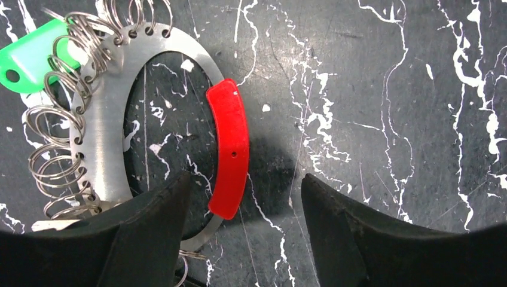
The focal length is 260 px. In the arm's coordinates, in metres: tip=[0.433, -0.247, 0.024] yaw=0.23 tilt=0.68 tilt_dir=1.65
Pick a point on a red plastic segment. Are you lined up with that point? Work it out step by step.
Red plastic segment: at (222, 94)
Where the gripper would land if lowered vertically: (244, 176)
Error right in the image ≈ -0.012 m
Error up in the image ≈ 0.046 m
Image right, in the arm's axes = (cos(yaw), sin(yaw)) = (cos(0.23), sin(0.23)) = (0.974, 0.228)
Image up, in the arm's axes = (-sin(yaw), cos(yaw)) = (-0.228, 0.974)
Move = error right * image right + error up * image up = -0.012 * (0.974, 0.228) + 0.046 * (-0.228, 0.974) = (-0.022, 0.042) m
Target = tip + move = (0.433, -0.247) + (-0.022, 0.042) = (0.411, -0.205) m
Distance to move = sqrt((-0.022)^2 + 0.042^2) = 0.047 m
Lined up (within 0.02 m)? 0.047 >= 0.02, so no
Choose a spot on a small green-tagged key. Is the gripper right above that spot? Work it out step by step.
Small green-tagged key: at (25, 67)
Where the gripper would land if lowered vertically: (244, 176)
Error right in the image ≈ -0.107 m
Error up in the image ≈ 0.059 m
Image right, in the arm's axes = (cos(yaw), sin(yaw)) = (cos(0.23), sin(0.23)) = (0.974, 0.228)
Image up, in the arm's axes = (-sin(yaw), cos(yaw)) = (-0.228, 0.974)
Move = error right * image right + error up * image up = -0.107 * (0.974, 0.228) + 0.059 * (-0.228, 0.974) = (-0.118, 0.033) m
Target = tip + move = (0.433, -0.247) + (-0.118, 0.033) = (0.315, -0.214) m
Distance to move = sqrt((-0.118)^2 + 0.033^2) = 0.123 m
Lined up (within 0.02 m)? 0.123 >= 0.02, so no
